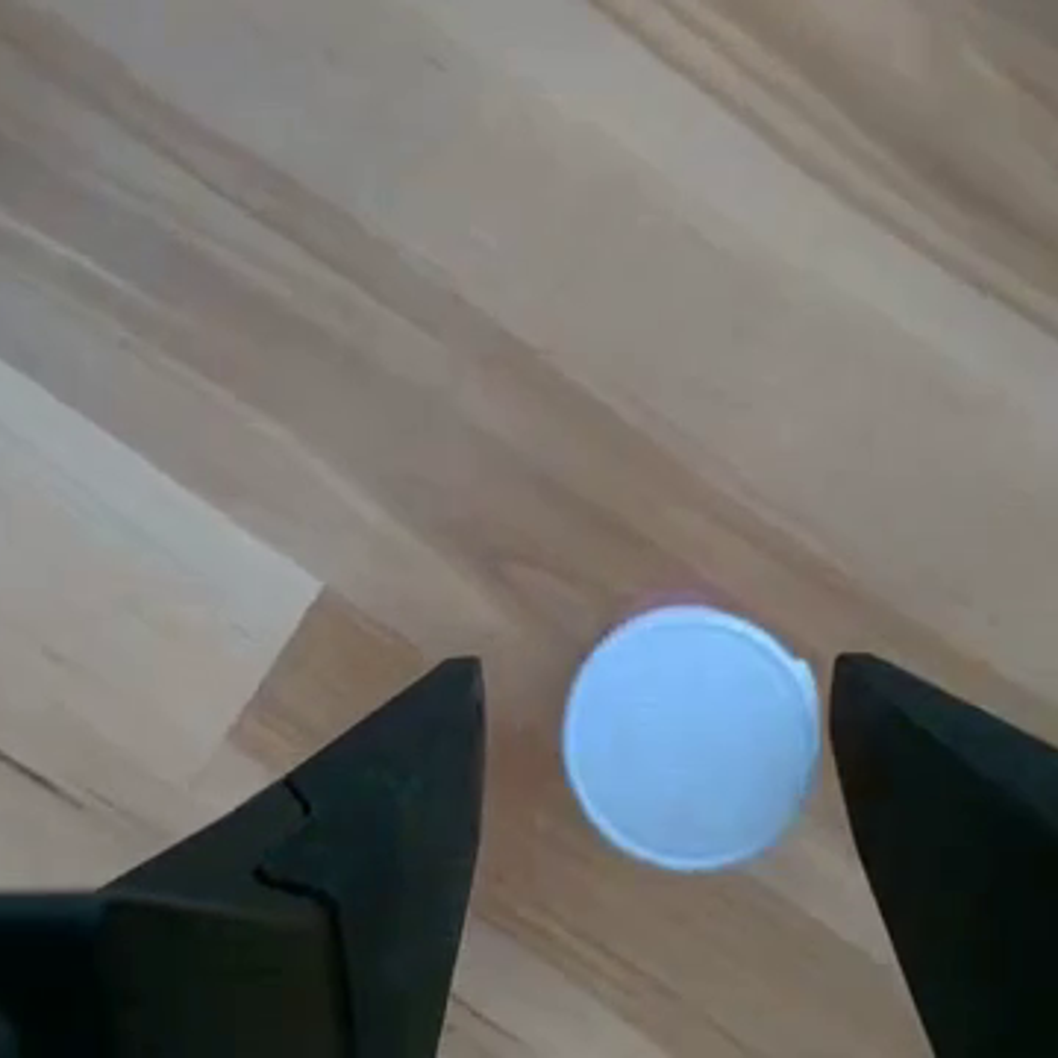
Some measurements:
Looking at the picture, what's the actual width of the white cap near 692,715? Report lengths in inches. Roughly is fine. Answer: Roughly 1 in.
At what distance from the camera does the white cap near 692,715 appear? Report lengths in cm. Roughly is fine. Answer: Roughly 10 cm.
